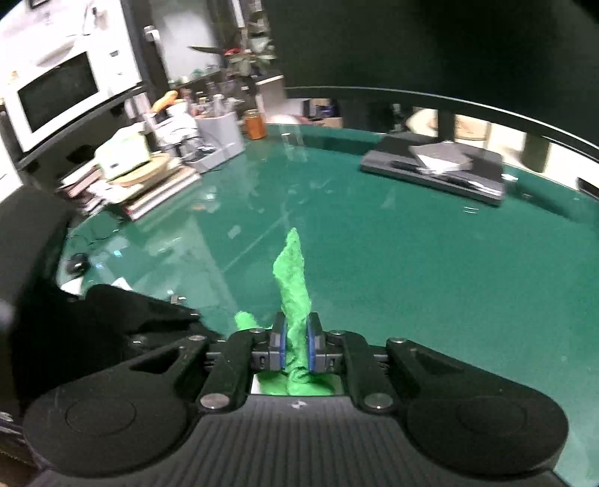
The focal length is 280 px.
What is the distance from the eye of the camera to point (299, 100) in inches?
75.41

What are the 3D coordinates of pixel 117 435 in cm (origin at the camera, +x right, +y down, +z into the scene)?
(-3.6, 3.6, 3.7)

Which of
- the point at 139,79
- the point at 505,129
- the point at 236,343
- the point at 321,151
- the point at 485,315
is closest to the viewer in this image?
the point at 236,343

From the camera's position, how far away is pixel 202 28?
1026mm

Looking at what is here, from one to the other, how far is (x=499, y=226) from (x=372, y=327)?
0.22 m

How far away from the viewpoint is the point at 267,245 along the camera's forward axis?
327 millimetres

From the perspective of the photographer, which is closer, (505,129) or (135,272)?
(135,272)

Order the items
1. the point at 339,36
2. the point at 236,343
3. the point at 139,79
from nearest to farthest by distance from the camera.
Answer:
the point at 236,343 < the point at 339,36 < the point at 139,79

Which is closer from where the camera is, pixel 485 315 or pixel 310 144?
pixel 485 315

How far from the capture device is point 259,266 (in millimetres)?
303

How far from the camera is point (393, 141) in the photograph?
0.46 m

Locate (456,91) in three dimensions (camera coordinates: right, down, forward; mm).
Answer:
(210, -216, 277)

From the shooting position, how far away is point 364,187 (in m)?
0.39

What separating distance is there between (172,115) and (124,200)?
250mm

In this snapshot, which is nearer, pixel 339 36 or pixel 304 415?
pixel 304 415

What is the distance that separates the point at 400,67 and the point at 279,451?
423mm

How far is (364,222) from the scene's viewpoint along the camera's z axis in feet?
1.08

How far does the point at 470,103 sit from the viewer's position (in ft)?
0.90

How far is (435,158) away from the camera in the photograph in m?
0.38

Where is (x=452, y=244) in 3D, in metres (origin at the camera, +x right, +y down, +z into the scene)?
(0.173, -0.012, 0.276)

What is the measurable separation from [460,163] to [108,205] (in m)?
0.71

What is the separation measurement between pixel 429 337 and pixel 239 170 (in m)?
0.43

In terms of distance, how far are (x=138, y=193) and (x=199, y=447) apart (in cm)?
51.2
